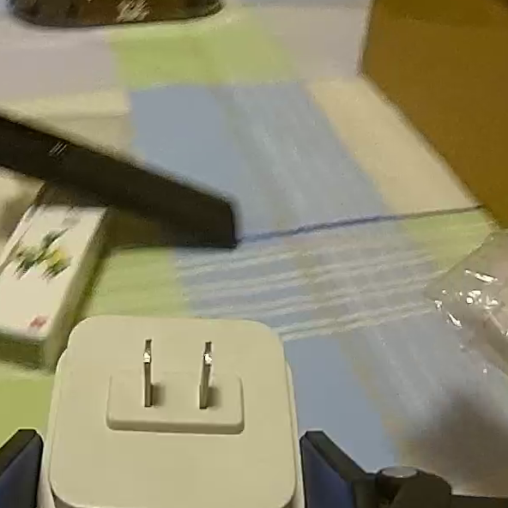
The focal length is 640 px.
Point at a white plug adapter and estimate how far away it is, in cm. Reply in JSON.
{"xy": [171, 435], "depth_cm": 13.2}
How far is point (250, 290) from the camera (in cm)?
32.3
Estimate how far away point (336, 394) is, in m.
0.28
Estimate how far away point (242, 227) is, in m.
0.36
